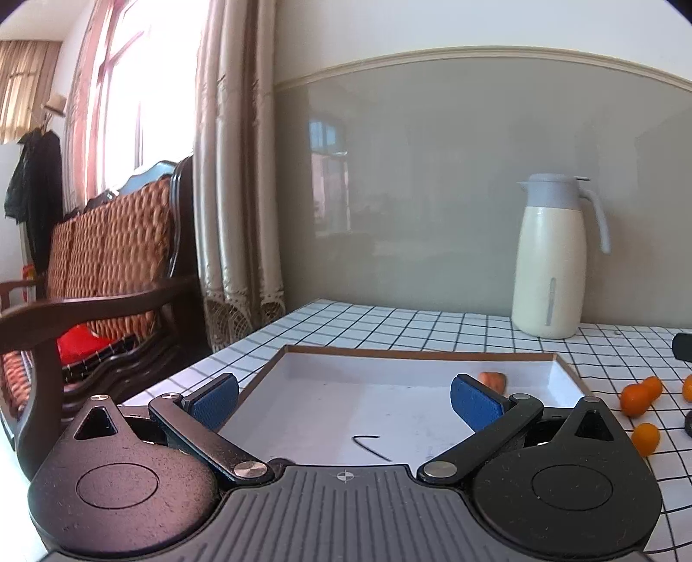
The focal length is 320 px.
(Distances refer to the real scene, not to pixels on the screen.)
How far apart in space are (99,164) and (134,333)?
1376 millimetres

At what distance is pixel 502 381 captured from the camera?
32.1 centimetres

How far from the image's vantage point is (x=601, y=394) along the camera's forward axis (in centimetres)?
29.3

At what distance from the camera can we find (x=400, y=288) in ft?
2.270

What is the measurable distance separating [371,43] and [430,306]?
2.077ft

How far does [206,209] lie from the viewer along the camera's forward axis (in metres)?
0.672

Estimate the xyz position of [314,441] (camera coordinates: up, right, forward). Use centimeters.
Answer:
(-13.2, -3.0, 28.0)

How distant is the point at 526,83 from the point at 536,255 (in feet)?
1.219

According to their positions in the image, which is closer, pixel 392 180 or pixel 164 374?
pixel 392 180

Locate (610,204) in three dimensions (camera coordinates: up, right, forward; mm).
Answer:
(187, 521, 459)

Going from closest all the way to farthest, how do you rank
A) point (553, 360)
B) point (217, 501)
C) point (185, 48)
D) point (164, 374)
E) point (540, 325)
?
point (217, 501), point (553, 360), point (540, 325), point (164, 374), point (185, 48)

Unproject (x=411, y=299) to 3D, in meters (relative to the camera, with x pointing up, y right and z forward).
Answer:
(-0.002, 0.139, 0.687)

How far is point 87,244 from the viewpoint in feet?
3.435

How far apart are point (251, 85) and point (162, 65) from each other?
912 millimetres

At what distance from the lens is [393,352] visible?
1.198ft

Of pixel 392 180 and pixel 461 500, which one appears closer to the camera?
pixel 461 500

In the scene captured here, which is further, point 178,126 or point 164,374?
point 178,126

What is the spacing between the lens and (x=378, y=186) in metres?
0.662

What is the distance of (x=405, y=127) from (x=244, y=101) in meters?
0.379

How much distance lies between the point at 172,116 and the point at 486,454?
4.732ft

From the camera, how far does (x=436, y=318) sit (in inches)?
23.77

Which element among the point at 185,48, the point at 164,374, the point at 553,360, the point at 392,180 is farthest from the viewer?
the point at 185,48

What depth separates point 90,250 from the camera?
102.4 centimetres
